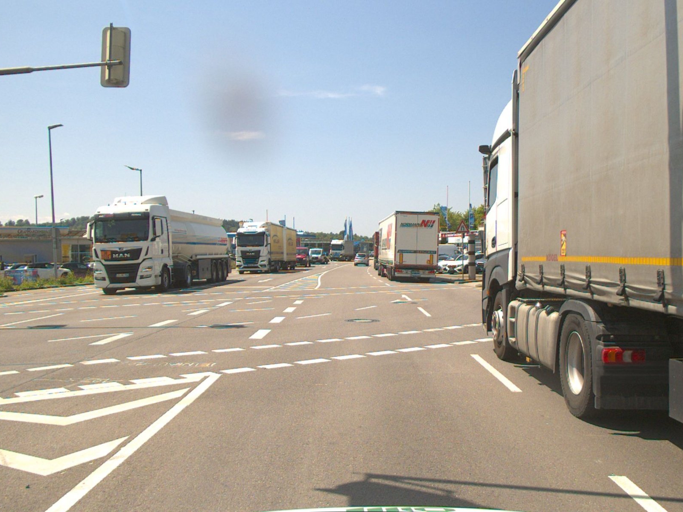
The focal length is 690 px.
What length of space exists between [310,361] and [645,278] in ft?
18.4

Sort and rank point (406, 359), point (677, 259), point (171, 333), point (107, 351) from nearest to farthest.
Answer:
point (677, 259) → point (406, 359) → point (107, 351) → point (171, 333)

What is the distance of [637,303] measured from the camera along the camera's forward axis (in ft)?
17.1

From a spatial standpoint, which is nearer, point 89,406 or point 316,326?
point 89,406

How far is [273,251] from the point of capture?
57465 millimetres

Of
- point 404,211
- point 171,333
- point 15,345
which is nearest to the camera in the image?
point 15,345

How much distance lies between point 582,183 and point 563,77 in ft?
4.06

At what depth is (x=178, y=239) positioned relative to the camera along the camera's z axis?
104ft

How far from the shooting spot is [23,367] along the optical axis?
9339mm

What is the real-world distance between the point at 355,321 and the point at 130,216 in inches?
605

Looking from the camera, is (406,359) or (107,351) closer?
(406,359)

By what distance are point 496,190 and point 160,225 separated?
64.7 ft

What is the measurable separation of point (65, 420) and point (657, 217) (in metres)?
5.28

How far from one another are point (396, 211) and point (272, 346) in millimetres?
27693

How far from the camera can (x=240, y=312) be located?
1812 cm

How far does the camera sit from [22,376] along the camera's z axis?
8617mm

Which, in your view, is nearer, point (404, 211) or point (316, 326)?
point (316, 326)

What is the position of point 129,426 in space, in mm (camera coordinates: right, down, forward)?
(-1858, 1430, 6131)

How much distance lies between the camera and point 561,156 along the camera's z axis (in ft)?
23.5

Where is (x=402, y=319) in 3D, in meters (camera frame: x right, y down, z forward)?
(1.43, 1.42, 16.05)

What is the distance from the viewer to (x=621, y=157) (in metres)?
5.50

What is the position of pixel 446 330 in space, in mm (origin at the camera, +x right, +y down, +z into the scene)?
(2141, 1442, 13973)

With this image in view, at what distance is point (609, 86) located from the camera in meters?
5.79
